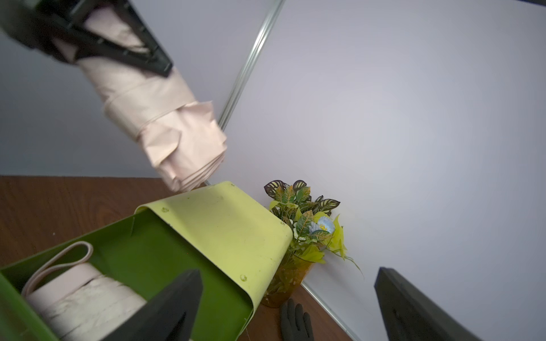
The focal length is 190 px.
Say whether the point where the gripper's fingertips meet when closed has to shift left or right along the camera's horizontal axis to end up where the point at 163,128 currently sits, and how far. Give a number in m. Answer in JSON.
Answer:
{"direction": "left", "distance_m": 0.115}

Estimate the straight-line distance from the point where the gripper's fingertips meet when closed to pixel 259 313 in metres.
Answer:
0.493

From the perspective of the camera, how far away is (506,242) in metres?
0.448

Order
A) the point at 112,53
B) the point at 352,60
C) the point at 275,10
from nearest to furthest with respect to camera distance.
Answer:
1. the point at 112,53
2. the point at 352,60
3. the point at 275,10

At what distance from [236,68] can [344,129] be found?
48.6 centimetres

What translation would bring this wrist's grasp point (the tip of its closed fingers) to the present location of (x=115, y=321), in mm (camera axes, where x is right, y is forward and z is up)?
(-158, 86, -82)

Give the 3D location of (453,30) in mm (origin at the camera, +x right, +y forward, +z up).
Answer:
(452, 499, 347)

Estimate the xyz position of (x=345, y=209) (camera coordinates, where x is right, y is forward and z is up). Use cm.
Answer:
(20.6, 61.2, -11.4)

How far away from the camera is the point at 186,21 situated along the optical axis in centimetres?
56.0

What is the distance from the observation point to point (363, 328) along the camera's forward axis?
567mm

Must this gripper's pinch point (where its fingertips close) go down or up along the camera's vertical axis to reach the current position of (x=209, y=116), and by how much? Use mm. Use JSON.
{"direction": "up", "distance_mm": 108}

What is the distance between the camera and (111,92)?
176 millimetres

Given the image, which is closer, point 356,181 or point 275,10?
point 356,181

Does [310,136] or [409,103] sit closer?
[409,103]

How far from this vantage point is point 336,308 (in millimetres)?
606

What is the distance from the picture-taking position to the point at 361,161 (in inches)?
23.47

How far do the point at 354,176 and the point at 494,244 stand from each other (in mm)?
351

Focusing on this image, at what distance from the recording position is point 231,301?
27.1cm

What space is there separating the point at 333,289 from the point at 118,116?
67.6 centimetres

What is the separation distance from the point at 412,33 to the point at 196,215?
0.707m

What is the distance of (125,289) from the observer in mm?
207

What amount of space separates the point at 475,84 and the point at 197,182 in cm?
67.7

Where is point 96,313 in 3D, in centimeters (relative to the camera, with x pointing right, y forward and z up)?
(-17.7, 18.2, -12.6)

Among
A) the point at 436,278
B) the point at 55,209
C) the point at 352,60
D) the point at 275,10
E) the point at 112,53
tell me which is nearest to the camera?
the point at 112,53

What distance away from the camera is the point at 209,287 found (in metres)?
0.279

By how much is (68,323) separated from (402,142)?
68.9 cm
